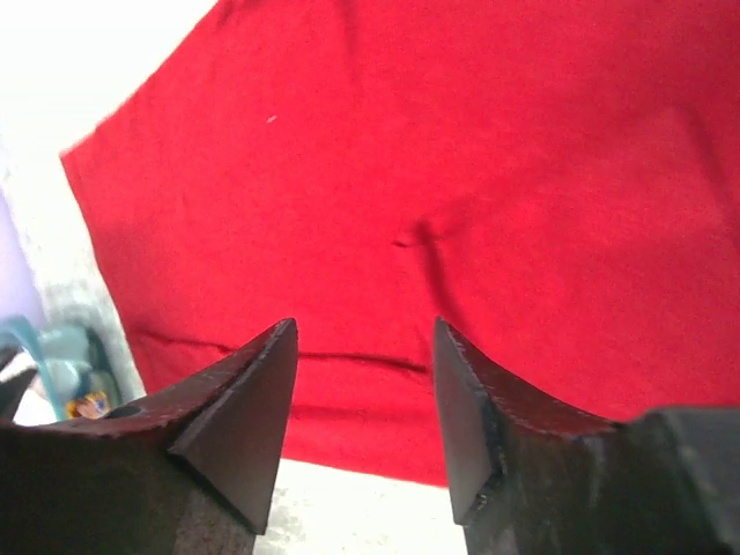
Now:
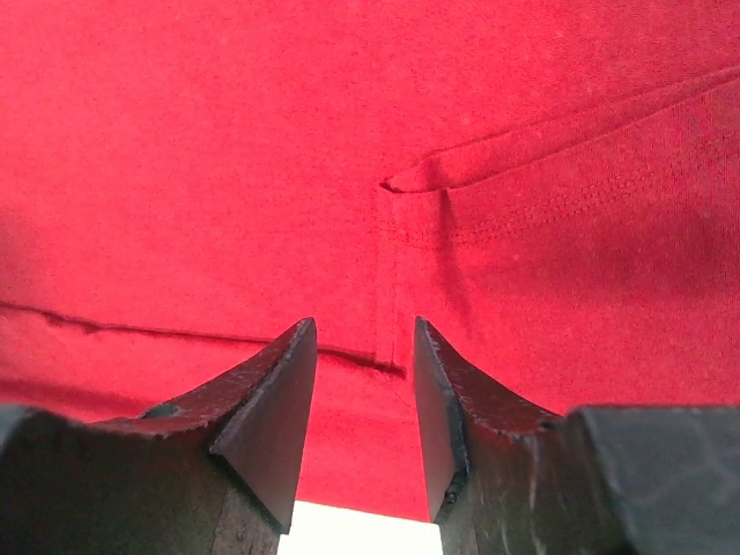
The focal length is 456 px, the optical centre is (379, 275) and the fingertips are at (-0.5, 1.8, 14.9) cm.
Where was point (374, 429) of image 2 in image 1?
[415, 420]
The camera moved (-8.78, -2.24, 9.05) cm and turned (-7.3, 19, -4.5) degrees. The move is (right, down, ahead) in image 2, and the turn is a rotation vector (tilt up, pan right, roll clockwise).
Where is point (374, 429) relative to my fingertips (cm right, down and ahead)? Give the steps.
Same point in image 1: (415, 420)
Lens distortion: small
With the camera's turn undone = (415, 420) rotated by (7.3, -19, 4.5) degrees = (253, 358)
Parallax in x = 253 − 374 = -121 px
Pixels from centre = 253 − 379 = -126 px
Depth = (focal length × move right − pixels from centre × move ahead) / parallax = (456 × (-8.78) − (-126) × 9.05) / (-121) = (-4003.68 − (-1140.3)) / (-121) = -2863.38 / (-121) = 23.7 cm
Right of the camera = (x − centre x) × depth / focal length = (374 − 379) × 23.7 / 456 = -0.3 cm
Down from the camera = (y − centre y) × depth / focal length = (429 − 275) × 23.7 / 456 = 8.0 cm
Offset = (right, down, depth) − fingertips = (-0.3, 8.0, 23.7) − (-0.5, 1.8, 14.9) = (0.2, 6.2, 8.8) cm
Between the fingers? no
